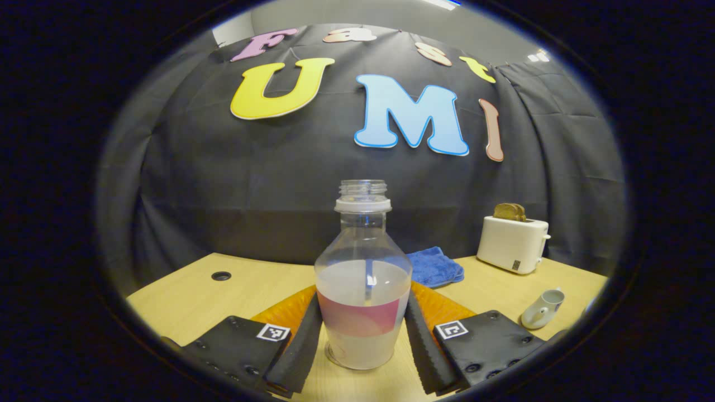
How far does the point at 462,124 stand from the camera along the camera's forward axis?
48.9cm

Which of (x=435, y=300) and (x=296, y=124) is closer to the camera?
(x=435, y=300)

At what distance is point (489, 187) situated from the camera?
0.53m

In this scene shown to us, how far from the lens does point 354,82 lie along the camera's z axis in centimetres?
44.3

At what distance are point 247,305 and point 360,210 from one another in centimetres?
35.7

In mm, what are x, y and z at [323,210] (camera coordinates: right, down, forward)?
(-91, 18, 470)

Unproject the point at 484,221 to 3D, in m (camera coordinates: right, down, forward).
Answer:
(0.424, 0.065, 0.484)

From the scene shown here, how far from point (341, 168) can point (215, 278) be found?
487 millimetres

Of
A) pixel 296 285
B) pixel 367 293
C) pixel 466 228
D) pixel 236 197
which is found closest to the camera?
pixel 367 293

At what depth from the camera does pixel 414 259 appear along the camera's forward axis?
46.6 centimetres

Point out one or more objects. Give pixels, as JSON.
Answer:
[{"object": "clear water bottle", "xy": [363, 280]}]

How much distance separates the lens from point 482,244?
472mm

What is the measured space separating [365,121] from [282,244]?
465 millimetres

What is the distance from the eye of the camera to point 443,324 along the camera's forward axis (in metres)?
0.06

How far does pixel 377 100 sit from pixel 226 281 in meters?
0.71

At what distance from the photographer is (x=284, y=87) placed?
0.42 meters

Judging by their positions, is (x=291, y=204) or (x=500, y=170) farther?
(x=500, y=170)

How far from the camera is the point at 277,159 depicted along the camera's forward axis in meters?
0.44
